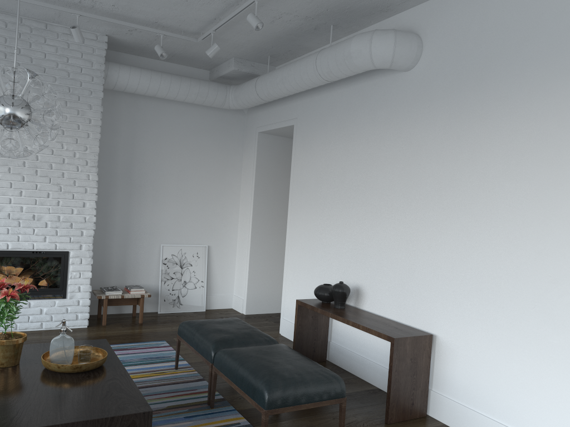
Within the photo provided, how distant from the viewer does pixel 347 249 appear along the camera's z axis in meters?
4.72

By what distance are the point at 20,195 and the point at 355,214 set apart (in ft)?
11.2

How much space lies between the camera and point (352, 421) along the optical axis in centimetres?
352

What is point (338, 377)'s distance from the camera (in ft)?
10.3

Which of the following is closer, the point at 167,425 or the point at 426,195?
the point at 167,425

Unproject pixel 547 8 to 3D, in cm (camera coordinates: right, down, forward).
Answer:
(163, -128, 307)

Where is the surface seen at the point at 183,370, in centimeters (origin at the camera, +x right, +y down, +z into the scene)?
(-88, 136, 428)

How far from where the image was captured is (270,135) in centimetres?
665

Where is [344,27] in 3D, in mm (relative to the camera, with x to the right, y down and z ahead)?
(567, -1764, 4677)

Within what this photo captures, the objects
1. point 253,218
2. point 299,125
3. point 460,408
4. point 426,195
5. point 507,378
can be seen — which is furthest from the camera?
point 253,218

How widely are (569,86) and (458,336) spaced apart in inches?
70.9

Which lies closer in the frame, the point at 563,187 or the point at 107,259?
the point at 563,187

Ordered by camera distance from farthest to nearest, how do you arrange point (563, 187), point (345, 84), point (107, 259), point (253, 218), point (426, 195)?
point (253, 218) > point (107, 259) > point (345, 84) > point (426, 195) > point (563, 187)

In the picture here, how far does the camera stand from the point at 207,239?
22.0 ft

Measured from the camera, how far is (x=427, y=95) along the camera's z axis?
392 cm

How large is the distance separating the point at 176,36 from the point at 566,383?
14.7 feet

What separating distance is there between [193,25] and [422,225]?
9.77ft

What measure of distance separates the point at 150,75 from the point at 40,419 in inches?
169

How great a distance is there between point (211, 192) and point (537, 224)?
4.47 meters

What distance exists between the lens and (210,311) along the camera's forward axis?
6.64 meters

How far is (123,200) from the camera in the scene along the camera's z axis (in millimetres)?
6134

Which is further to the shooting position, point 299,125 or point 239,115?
point 239,115

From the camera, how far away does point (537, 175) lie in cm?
307
